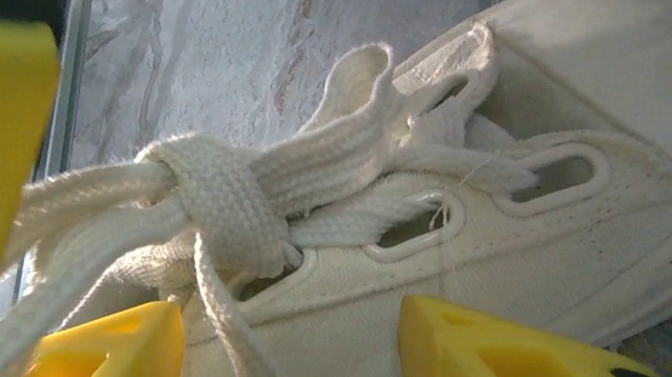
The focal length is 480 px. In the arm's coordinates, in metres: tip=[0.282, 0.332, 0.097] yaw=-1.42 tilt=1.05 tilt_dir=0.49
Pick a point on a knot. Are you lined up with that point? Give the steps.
Knot: pixel (244, 235)
Spot straight below the gripper: (313, 327)
Error right in the picture ≈ -0.004 m
Error up in the picture ≈ 0.016 m
Picture right, in the arm's axes = (cos(yaw), sin(yaw)) = (cos(-1.42), sin(-1.42)) = (0.150, -0.989)
Picture up, in the arm's axes = (-sin(yaw), cos(yaw)) = (0.989, 0.150)
Move = error right × picture right + error up × picture up = -0.004 × (0.150, -0.989) + 0.016 × (0.989, 0.150) = (0.015, 0.006) m
Goal = tip + move = (0.282, 0.332) + (0.015, 0.006) = (0.297, 0.338) m
Distance to move = √(0.015² + 0.006²) = 0.016 m
Lined up (within 0.02 m)? 0.016 < 0.02, so yes
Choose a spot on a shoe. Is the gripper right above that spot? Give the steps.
Shoe: pixel (490, 175)
Spot straight below the gripper: (313, 327)
Error right in the picture ≈ 0.041 m
Error up in the picture ≈ 0.029 m
Picture right, in the arm's axes = (cos(yaw), sin(yaw)) = (cos(-1.42), sin(-1.42)) = (0.150, -0.989)
Picture up, in the arm's axes = (-sin(yaw), cos(yaw)) = (0.989, 0.150)
Move = error right × picture right + error up × picture up = 0.041 × (0.150, -0.989) + 0.029 × (0.989, 0.150) = (0.035, -0.036) m
Goal = tip + move = (0.282, 0.332) + (0.035, -0.036) = (0.317, 0.296) m
Distance to move = √(0.035² + (-0.036)²) = 0.050 m
Lined up (within 0.02 m)? 0.050 ≥ 0.02, so no
